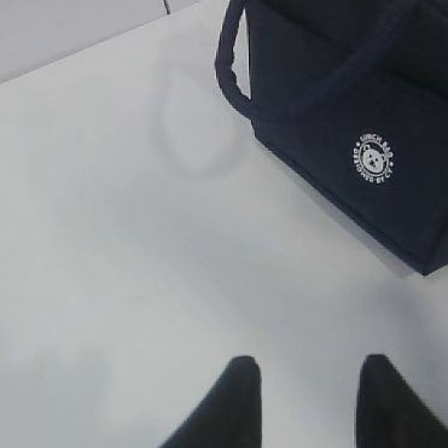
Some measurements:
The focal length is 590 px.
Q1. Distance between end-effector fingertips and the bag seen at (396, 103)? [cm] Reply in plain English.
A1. Roughly 24.8 centimetres.

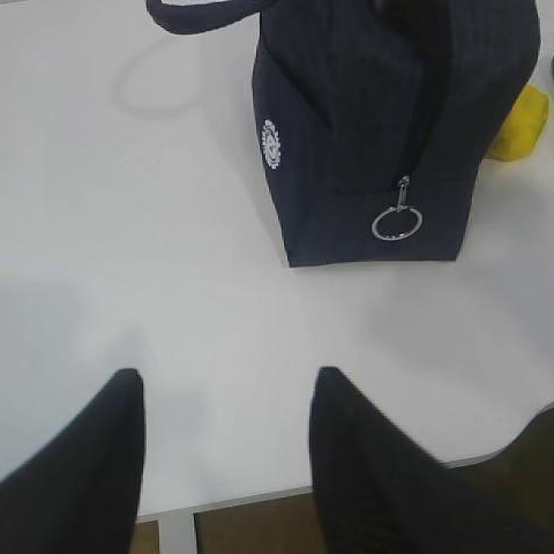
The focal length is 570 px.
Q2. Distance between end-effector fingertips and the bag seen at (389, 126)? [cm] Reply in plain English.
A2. Roughly 23.0 centimetres.

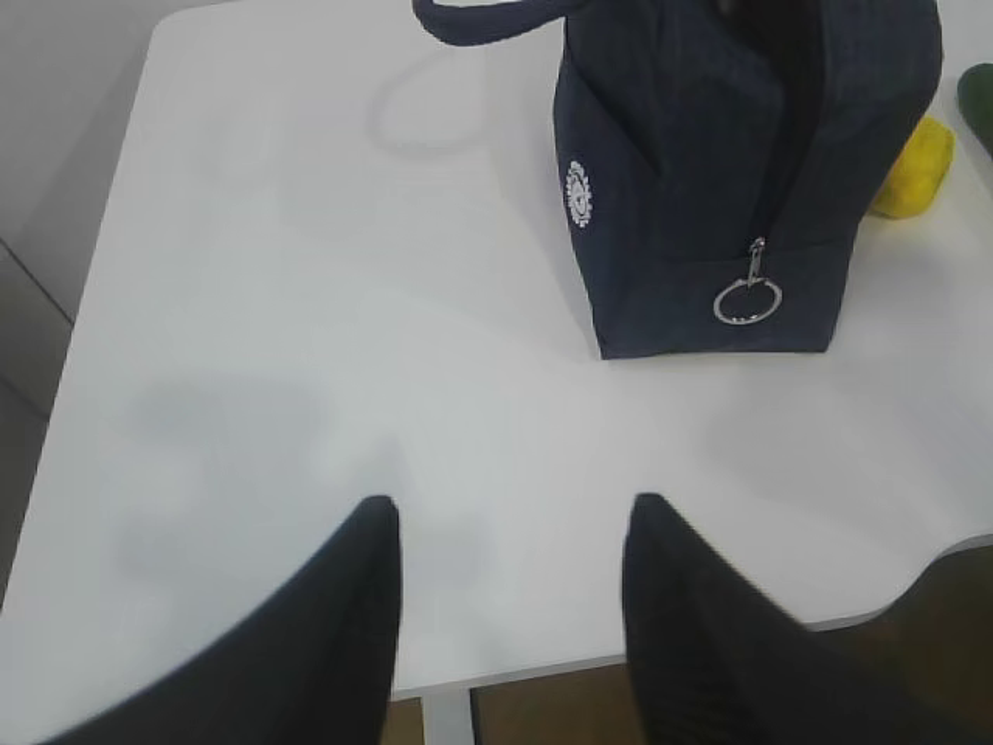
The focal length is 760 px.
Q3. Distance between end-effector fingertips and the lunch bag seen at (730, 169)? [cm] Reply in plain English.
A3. Roughly 23.1 centimetres.

